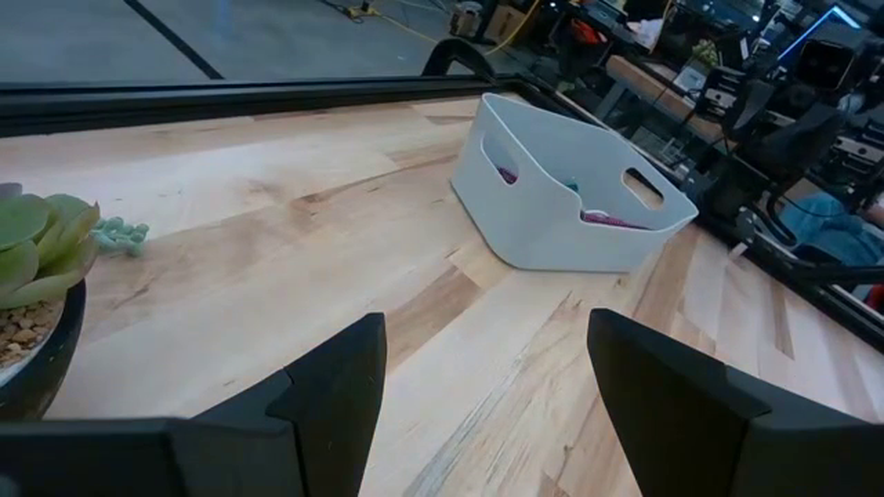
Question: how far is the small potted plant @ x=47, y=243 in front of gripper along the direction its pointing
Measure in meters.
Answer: 0.029 meters forward.

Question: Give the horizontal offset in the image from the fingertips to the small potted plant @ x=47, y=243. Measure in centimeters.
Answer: Looks like 13.0 centimeters to the left.

